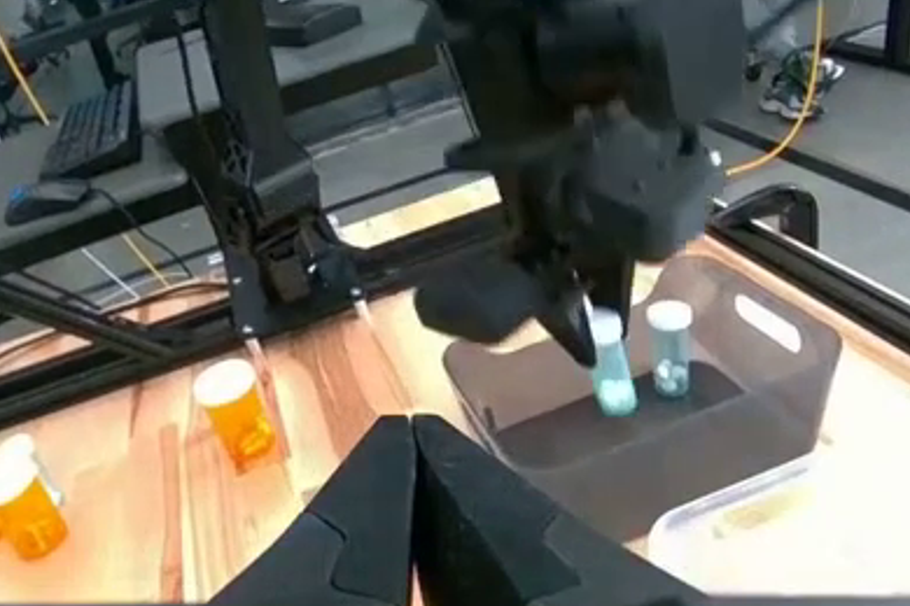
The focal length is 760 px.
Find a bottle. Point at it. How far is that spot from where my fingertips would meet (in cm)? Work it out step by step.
Where the fingertips would meet: at (422, 441), depth ≈ 10.9 cm
Bottle: at (670, 315), depth ≈ 47.9 cm
Forward = object depth − fingertip depth = 47.9 − 10.9 = 37.0 cm
Right of the fingertips ≈ 19.3 cm
Down from the fingertips ≈ -1.6 cm
Total distance = √(forward² + right² + down²) = √(37.0² + 19.3² + (-1.6)²) = 41.8 cm
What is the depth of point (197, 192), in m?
1.007
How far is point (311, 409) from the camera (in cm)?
60.5
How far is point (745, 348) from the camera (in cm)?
47.4
